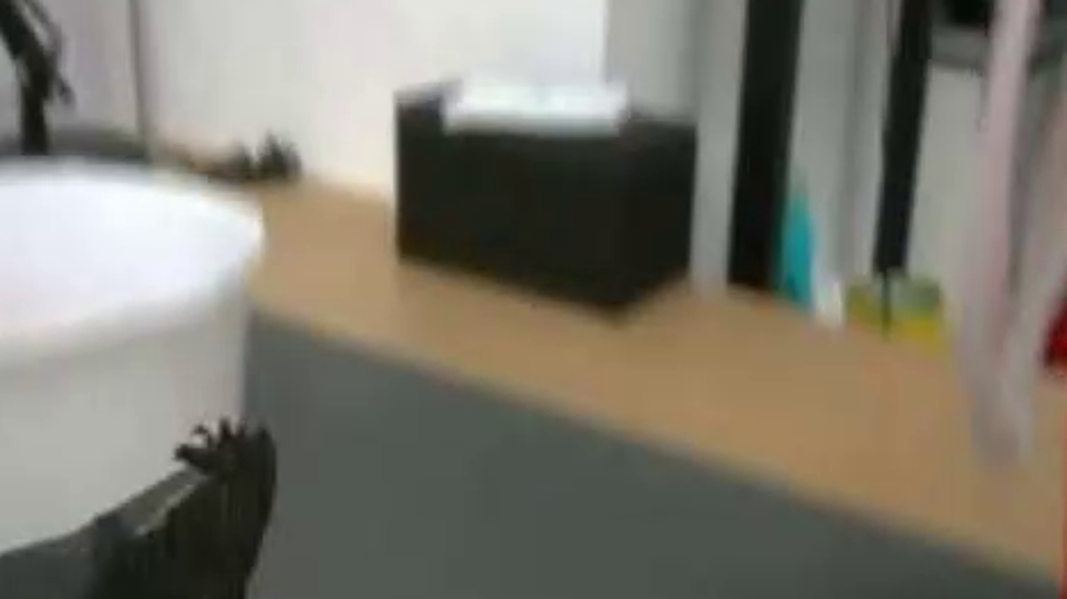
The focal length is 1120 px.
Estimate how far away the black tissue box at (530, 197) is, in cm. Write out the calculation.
Real size: about 22.6 cm
Edges: (398, 178), (690, 220)
Size in pixels = sqrt((690 - 398)^2 + (220 - 178)^2) = 295 px
Depth = focal length * real size / size in pixels = 1120 * 22.6 / 295 = 85.8 cm
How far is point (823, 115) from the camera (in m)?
1.359
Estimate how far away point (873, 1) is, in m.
1.434
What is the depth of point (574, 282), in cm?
81.8
